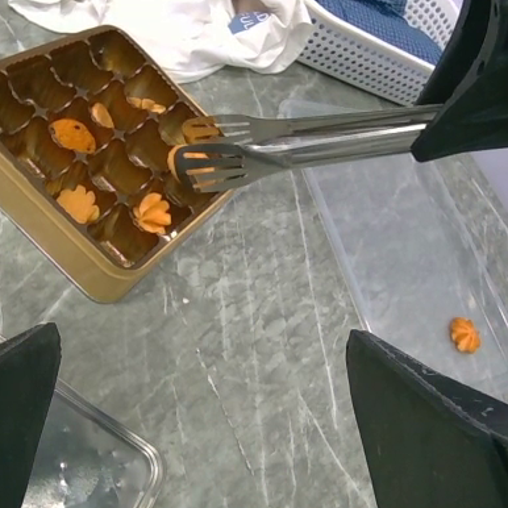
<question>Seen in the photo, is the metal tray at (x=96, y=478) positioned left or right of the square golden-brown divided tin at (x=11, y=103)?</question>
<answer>Right.</answer>
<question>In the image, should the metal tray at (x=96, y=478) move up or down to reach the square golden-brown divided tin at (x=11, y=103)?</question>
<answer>Up.</answer>
